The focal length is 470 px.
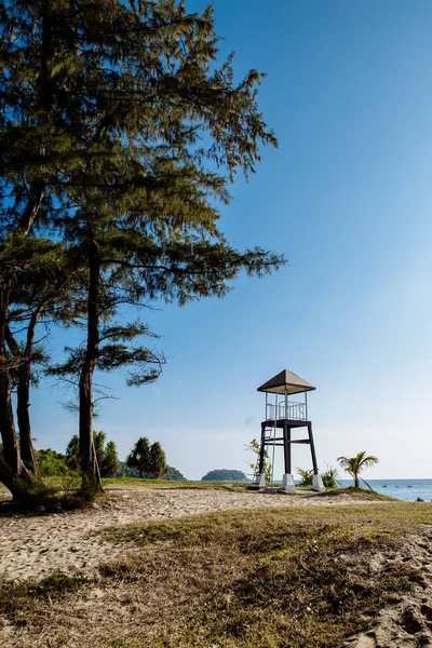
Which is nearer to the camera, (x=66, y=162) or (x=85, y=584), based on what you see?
(x=85, y=584)

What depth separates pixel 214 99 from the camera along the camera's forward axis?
32.8 feet

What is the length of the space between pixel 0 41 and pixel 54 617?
10.7m

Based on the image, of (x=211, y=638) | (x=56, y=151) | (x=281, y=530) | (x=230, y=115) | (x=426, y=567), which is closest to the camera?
(x=211, y=638)

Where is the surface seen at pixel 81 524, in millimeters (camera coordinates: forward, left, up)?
(7848, 2258, -3365)

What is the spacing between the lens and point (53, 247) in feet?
26.0

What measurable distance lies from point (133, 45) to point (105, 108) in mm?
1517

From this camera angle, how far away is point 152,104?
10.1 metres

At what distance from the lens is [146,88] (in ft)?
33.8

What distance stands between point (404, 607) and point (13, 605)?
11.3 ft

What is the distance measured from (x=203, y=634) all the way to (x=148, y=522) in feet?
13.7

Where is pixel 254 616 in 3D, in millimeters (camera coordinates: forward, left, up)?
(3844, -315, -2403)

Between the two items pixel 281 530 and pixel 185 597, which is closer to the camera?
pixel 185 597

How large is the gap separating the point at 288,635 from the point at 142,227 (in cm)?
954

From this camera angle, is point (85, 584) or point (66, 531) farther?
point (66, 531)

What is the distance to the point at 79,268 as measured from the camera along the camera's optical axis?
37.5 ft

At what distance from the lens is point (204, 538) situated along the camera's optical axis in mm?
6402

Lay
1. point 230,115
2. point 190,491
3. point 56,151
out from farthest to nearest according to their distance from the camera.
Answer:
1. point 190,491
2. point 230,115
3. point 56,151

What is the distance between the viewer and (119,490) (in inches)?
478

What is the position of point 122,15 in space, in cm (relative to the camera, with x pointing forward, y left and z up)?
(1036, 207, 684)

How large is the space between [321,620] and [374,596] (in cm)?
51

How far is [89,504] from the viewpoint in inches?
380

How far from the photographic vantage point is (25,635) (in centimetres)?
382
